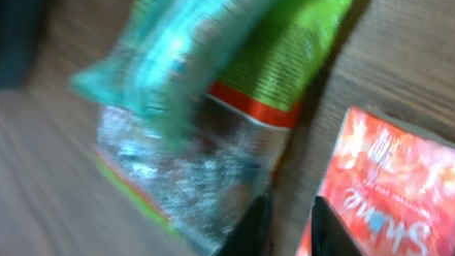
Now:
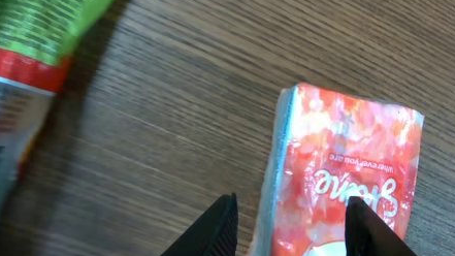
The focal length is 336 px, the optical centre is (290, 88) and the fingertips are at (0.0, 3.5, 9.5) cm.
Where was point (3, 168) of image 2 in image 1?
[260, 177]
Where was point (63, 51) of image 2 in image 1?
[292, 100]
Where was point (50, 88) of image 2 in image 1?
[285, 125]
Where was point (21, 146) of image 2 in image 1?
[270, 163]
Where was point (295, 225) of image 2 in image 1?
out of view
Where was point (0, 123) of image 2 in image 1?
[256, 150]
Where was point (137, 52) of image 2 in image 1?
[345, 95]
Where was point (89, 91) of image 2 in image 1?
[312, 125]
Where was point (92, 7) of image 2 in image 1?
[310, 65]
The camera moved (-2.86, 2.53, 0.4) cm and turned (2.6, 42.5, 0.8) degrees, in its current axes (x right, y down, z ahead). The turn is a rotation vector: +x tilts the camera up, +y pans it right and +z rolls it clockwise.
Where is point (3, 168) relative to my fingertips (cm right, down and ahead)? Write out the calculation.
Match in image 1: (260, 177)
Lens distortion: small
With the camera's turn undone = (260, 177) rotated by (-2.6, -42.5, -0.8) degrees = (-80, 245)
Disparity in x = -80 - 3 = -83 px
Pixels from centre = -80 - 290 = -370 px
Depth = (focal length * move right - pixels from centre * move ahead) / disparity = (336 * (-2.86) - (-370) * 0.4) / (-83) = (-960.96 - (-148)) / (-83) = -812.96 / (-83) = 9.8 cm
Right of the camera = (x - centre x) * depth / focal length = (3 - 290) * 9.8 / 336 = -8.4 cm
Down from the camera = (y - centre y) * depth / focal length = (168 - 88) * 9.8 / 336 = 2.3 cm
Offset = (right, down, depth) - fingertips = (-8.4, 2.3, 9.8) - (0.0, 3.5, 9.5) = (-8.4, -1.2, 0.3) cm
Is that point where the fingertips would close? no
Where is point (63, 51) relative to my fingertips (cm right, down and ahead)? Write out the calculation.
Match in image 1: (292, 100)
Lens distortion: small
With the camera's turn undone = (292, 100) rotated by (-2.6, -42.5, -0.8) degrees = (-14, 125)
Disparity in x = -14 - 63 = -77 px
Pixels from centre = -14 - 290 = -304 px
Depth = (focal length * move right - pixels from centre * move ahead) / disparity = (336 * (-2.86) - (-304) * 0.4) / (-77) = (-960.96 - (-121.6)) / (-77) = -839.36 / (-77) = 10.9 cm
Right of the camera = (x - centre x) * depth / focal length = (63 - 290) * 10.9 / 336 = -7.4 cm
Down from the camera = (y - centre y) * depth / focal length = (51 - 88) * 10.9 / 336 = -1.2 cm
Offset = (right, down, depth) - fingertips = (-7.4, -1.2, 10.9) - (0.0, 3.5, 9.5) = (-7.4, -4.7, 1.4) cm
Is that point where the fingertips would close? no
